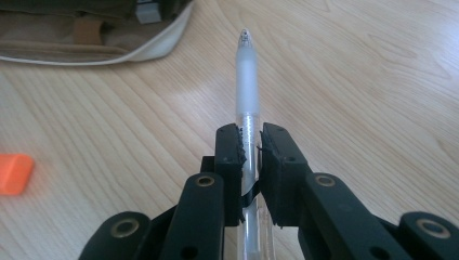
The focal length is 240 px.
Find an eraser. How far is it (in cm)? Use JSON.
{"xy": [16, 164], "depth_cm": 14.0}
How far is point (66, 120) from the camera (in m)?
0.167
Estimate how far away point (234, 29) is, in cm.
19.2
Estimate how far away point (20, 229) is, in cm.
13.8
